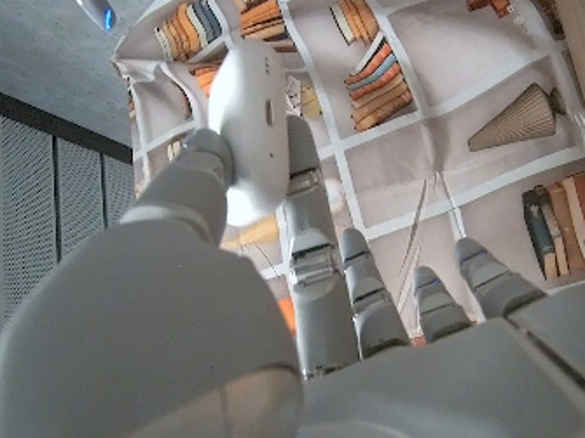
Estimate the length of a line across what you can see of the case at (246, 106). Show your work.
Real span ≈ 6.0 cm
Endpoints: (242, 40), (254, 221)
Apparent span = √((254 - 242)² + (221 - 40)²) = 181 px
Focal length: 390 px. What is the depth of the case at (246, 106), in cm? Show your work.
Depth = focal length × real span / apparent span = 390 × 6.0 / 181 = 12.9 cm
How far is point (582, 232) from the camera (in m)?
0.537
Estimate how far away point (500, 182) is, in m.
0.575
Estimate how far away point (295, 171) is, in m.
0.141
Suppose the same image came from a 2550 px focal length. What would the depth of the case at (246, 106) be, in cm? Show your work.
Depth = focal length × real span / apparent span = 2550 × 6.0 / 181 = 84.5 cm
